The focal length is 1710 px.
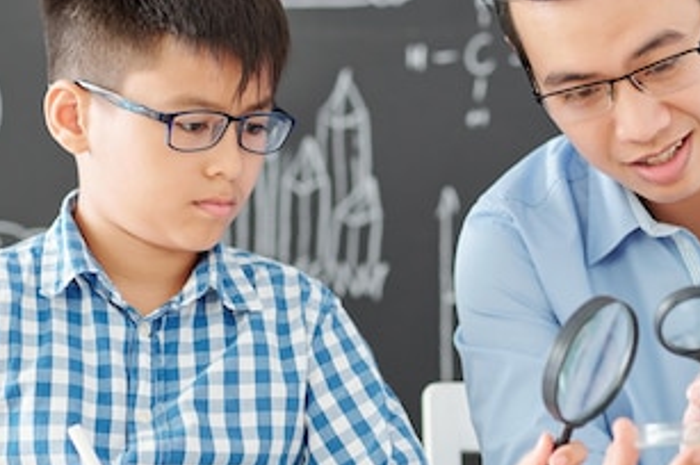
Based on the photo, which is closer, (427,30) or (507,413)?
(507,413)

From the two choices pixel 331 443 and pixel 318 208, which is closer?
pixel 331 443

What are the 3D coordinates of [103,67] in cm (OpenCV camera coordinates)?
(-30, -20, 208)

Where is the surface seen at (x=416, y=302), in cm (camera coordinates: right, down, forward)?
(13, 14, 334)

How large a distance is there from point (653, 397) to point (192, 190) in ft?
1.99

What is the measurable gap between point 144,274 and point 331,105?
1.33m

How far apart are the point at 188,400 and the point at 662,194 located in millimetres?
602

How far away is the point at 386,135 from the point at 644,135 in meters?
1.46

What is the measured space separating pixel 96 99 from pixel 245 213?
1314mm

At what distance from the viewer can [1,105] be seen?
3.36m

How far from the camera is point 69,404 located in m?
1.97

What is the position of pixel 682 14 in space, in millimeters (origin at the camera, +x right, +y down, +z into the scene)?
(378, -247, 1932)

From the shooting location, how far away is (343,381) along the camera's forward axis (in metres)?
2.08

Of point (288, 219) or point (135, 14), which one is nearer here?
point (135, 14)

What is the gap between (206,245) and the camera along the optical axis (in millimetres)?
2005

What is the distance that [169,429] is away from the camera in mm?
1979

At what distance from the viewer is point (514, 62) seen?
3342 mm

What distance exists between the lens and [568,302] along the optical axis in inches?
81.8

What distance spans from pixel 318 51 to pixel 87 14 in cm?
125

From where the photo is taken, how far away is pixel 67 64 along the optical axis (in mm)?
2155

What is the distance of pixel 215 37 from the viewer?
202 centimetres
